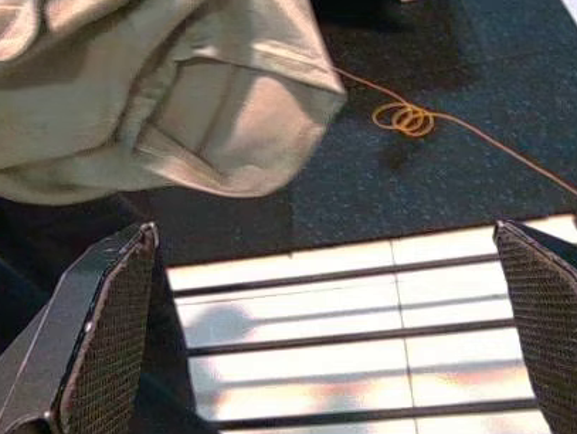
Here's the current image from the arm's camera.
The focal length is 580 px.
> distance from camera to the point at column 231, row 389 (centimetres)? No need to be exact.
~91 cm
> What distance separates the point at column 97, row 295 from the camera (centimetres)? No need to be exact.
~8 cm
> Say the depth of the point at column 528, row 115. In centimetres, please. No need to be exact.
~112 cm
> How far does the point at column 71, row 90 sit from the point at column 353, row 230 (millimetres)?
~778 mm
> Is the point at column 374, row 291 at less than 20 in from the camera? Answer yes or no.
no
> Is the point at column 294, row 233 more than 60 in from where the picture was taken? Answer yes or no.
no
